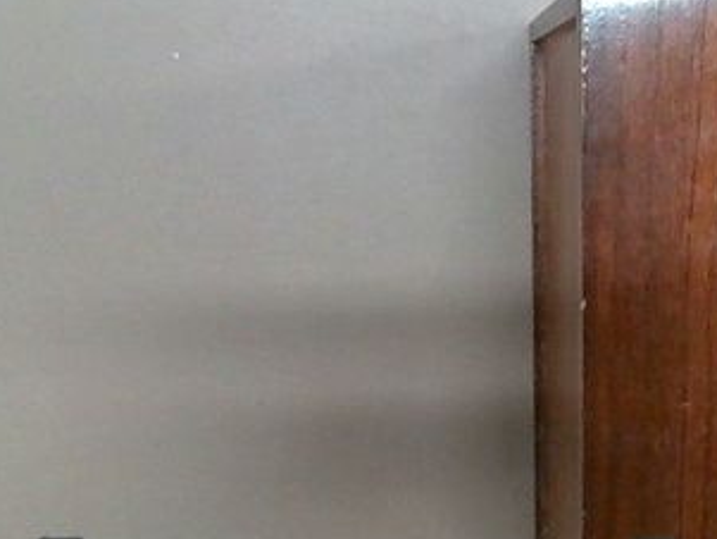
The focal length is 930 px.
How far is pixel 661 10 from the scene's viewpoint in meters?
0.305

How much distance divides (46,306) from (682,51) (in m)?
0.406

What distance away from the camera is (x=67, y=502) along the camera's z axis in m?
0.588

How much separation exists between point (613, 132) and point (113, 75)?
0.326 m

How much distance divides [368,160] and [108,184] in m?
0.153

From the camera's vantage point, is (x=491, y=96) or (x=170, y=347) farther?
(x=170, y=347)

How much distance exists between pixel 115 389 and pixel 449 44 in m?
0.287

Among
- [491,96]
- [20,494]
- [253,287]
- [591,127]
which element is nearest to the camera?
[591,127]

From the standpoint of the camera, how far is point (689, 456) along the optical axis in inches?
13.07

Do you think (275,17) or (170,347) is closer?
(275,17)

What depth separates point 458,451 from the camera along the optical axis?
0.560 meters

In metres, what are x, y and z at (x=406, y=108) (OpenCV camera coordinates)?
(0.028, -0.092, 0.525)

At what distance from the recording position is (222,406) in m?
0.568

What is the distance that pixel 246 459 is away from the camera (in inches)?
22.54

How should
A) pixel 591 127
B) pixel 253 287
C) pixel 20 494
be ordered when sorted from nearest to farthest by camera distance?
pixel 591 127
pixel 253 287
pixel 20 494

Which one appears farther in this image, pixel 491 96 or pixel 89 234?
pixel 89 234

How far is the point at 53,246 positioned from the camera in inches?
22.00

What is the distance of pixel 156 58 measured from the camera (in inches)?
20.96

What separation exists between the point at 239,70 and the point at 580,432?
29.9 cm

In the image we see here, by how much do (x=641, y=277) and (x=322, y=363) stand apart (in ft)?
0.886

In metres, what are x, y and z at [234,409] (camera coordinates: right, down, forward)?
(-0.074, 0.083, 0.567)

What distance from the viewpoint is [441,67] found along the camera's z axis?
519 mm

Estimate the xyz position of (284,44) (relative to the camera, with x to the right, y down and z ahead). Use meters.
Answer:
(-0.042, -0.129, 0.524)
